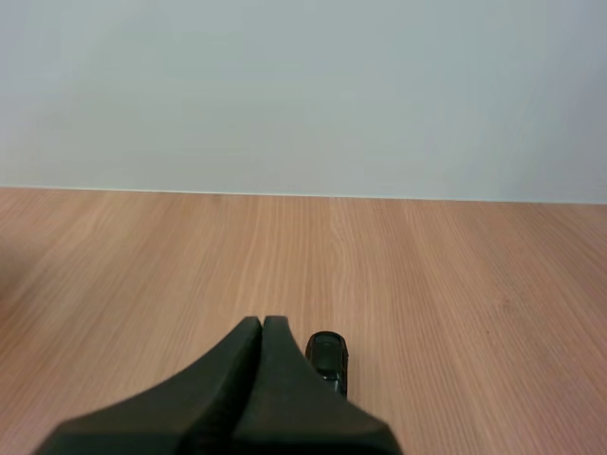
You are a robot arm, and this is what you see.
dist pixel (71, 161) to the small dark car located at (327, 359)? [cm] Reply in plain English.
Roughly 37.5 cm.
please estimate depth for the small dark car located at (327, 359)
[cm] Reply in plain English.
I'd say 22.9 cm.
What's the depth of pixel (203, 92) in this frame? [cm] Reply in plain English.
36.8 cm, roughly.
Can you tell me whether pixel (589, 427) or pixel (71, 161) is closer to the camera? Reply in plain English.
pixel (589, 427)
Find the distance between pixel (329, 244) and the camera. [cm] Reply in plain English.
Approximately 36.1 cm.
